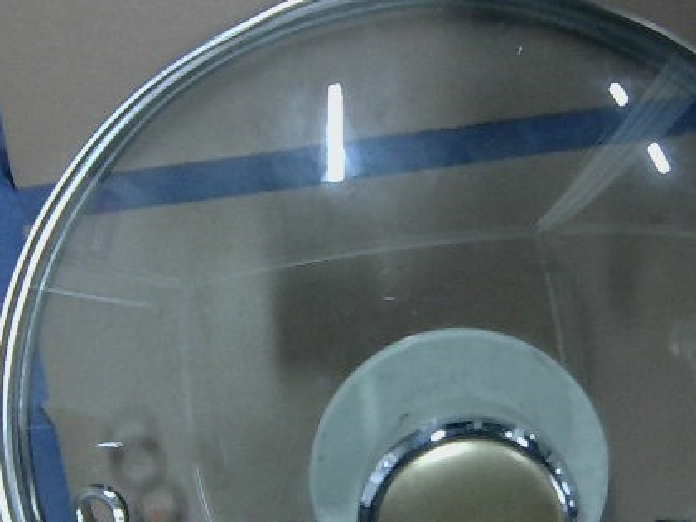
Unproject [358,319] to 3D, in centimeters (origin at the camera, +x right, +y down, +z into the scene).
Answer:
(0.3, 1.6, 21.2)

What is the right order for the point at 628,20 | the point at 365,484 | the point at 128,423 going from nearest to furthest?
the point at 365,484
the point at 628,20
the point at 128,423

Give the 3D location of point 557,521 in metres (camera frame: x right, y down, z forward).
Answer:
(0.042, 0.052, 0.148)

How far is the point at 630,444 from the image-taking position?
0.211 m

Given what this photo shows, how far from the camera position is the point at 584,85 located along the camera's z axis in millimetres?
201

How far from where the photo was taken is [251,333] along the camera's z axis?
21.4cm

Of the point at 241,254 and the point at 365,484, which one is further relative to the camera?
the point at 241,254

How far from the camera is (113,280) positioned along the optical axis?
215 mm

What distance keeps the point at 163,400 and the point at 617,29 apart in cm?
15.9

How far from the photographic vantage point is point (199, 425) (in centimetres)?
21.8

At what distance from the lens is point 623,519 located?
21.4cm

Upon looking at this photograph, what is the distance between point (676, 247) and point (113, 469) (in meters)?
0.169

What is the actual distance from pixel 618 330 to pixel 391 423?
7.9 cm

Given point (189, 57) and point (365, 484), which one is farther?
point (189, 57)

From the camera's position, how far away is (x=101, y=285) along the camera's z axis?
0.215m

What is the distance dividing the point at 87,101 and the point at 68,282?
4.9 centimetres

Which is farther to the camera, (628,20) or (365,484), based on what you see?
(628,20)

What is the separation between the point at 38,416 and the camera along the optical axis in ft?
0.721

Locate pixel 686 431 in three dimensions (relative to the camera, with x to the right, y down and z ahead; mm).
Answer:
(96, 49, 210)

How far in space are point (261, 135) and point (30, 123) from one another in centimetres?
6.1

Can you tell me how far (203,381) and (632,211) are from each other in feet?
0.418

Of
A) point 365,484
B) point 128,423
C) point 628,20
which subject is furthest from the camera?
point 128,423

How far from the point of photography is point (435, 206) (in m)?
0.207
